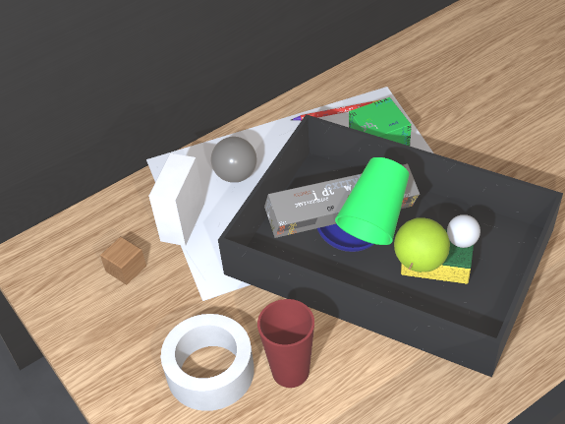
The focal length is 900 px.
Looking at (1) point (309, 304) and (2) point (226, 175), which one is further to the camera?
(2) point (226, 175)

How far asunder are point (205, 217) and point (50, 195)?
1.706ft

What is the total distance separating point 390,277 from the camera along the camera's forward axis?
120.5cm

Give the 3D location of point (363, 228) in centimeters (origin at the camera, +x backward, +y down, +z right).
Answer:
(-119.1, 2.2, 10.7)

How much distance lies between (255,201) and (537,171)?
0.423 meters

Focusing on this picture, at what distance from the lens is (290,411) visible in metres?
1.086

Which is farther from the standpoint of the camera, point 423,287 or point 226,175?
point 226,175

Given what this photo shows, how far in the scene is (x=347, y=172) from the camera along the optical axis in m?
1.337

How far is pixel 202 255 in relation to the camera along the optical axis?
49.34 inches

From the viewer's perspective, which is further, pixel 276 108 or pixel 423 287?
pixel 276 108

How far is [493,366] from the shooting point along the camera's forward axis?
108.1 cm

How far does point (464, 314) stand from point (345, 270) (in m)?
0.170

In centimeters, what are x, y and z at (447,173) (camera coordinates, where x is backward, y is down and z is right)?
(-125.9, -5.4, 23.1)

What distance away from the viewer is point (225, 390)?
106.7cm

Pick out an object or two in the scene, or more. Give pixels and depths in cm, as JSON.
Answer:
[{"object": "box", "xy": [381, 121], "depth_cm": 133.6}, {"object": "cup", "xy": [374, 202], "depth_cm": 112.9}, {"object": "pen", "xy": [334, 110], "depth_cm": 141.9}]

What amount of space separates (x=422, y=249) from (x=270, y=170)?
25.6 centimetres

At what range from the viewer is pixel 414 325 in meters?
1.099

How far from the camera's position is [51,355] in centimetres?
116.0
